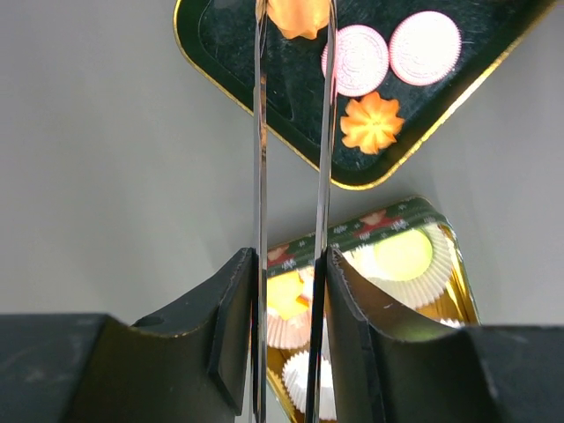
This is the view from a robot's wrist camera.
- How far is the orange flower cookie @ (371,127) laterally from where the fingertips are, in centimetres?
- 5.7 cm right, more or less.
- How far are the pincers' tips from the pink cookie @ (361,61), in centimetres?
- The pink cookie @ (361,61) is 15.4 cm away.
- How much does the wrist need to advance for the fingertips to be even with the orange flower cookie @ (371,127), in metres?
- Roughly 0.119 m.
